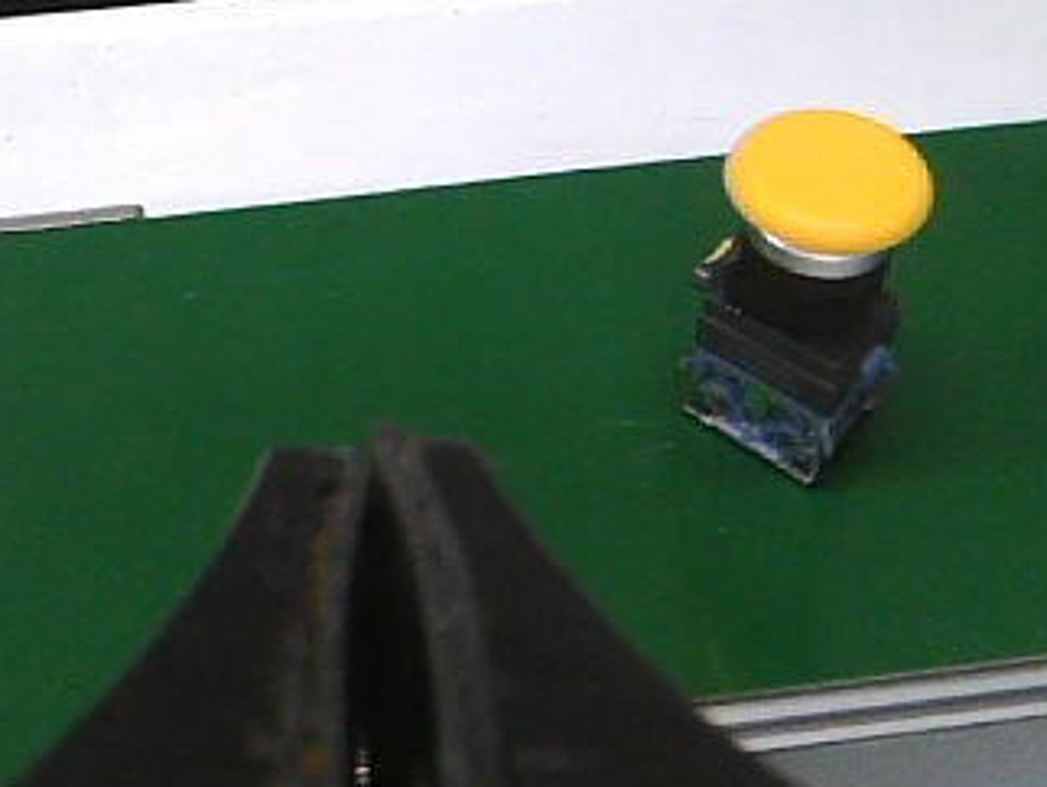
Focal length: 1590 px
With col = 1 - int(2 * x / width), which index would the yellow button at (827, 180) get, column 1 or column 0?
column 0
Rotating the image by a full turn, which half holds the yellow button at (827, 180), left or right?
right
